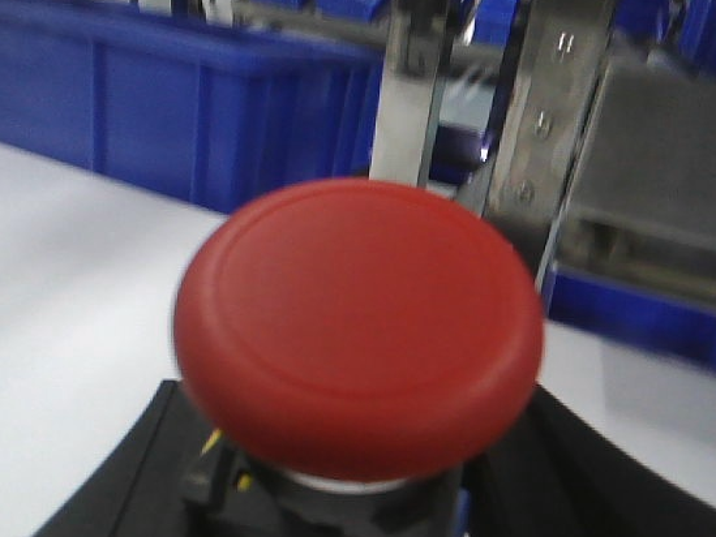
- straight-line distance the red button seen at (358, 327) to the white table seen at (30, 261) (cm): 42.8
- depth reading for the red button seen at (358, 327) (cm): 7.2
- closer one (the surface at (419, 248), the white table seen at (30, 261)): surface at (419, 248)
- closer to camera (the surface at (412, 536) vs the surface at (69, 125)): surface at (412, 536)
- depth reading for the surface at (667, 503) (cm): 7.4
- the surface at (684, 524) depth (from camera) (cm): 7.0
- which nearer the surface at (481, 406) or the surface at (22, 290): surface at (481, 406)
